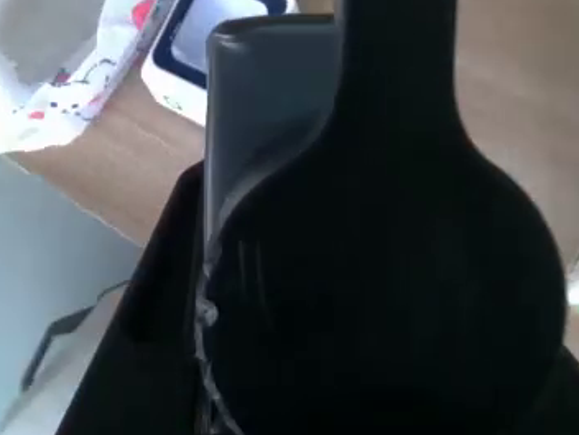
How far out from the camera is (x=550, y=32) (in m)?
0.456

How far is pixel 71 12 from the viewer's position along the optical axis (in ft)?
1.681

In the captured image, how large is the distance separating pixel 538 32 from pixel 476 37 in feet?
0.164

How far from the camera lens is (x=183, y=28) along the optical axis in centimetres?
41.8

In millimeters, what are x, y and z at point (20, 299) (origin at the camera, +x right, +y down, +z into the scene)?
(-642, 195, 1239)

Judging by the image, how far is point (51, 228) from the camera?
127.5 centimetres

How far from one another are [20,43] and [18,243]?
2.975 feet

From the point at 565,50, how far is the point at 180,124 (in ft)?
1.071

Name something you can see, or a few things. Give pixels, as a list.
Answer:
- box (259, 93)

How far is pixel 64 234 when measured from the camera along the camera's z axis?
126.3 cm

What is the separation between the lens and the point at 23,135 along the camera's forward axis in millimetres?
426

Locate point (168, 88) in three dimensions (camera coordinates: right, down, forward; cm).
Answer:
(-9.5, -10.2, 41.5)

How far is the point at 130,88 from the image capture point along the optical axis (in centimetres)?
48.2

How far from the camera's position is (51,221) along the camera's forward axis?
4.195ft

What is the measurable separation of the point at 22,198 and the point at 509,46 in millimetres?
1212
